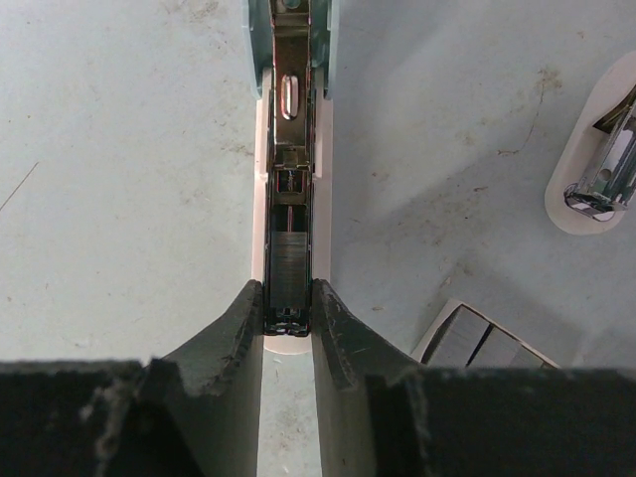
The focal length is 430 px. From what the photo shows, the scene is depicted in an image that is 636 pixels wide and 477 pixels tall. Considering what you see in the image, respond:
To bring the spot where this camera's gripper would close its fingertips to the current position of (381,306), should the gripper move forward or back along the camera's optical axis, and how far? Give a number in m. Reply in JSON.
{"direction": "forward", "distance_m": 0.021}

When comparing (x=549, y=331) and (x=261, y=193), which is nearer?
(x=261, y=193)

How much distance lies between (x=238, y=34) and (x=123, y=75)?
0.051 meters

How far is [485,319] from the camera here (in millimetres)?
158

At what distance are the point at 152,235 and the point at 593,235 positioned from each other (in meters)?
0.175

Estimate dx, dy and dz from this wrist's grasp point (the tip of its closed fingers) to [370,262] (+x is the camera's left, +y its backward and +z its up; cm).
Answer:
(-3.1, -2.2, 0.9)

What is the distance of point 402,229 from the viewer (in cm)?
17.2

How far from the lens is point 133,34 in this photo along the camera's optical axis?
17.4cm

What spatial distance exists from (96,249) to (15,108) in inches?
2.78

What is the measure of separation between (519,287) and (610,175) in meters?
0.051

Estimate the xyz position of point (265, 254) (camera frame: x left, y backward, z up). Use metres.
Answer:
(0.017, -0.138, -0.005)

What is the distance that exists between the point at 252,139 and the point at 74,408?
0.150 metres

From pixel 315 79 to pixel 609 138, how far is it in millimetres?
110

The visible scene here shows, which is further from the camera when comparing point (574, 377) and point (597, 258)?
point (597, 258)

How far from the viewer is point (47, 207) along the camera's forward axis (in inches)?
6.62

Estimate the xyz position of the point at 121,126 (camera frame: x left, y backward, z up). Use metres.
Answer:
(0.081, -0.172, 0.046)

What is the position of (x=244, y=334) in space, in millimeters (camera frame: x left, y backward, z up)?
(18, -106, -24)

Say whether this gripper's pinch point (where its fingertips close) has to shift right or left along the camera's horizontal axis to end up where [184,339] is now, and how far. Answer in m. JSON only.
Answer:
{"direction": "left", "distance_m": 0.042}

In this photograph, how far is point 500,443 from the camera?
3.2 cm

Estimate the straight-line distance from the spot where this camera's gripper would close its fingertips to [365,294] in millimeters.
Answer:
36

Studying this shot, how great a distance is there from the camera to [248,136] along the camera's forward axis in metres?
0.173

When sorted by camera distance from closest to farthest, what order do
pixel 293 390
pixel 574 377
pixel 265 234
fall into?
1. pixel 574 377
2. pixel 265 234
3. pixel 293 390

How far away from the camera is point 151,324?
0.546 feet

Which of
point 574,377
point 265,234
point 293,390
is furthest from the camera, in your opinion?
point 293,390

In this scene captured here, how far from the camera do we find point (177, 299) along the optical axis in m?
0.167

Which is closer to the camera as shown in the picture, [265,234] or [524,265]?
[265,234]

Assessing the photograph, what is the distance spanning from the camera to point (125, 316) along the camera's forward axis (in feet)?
0.545
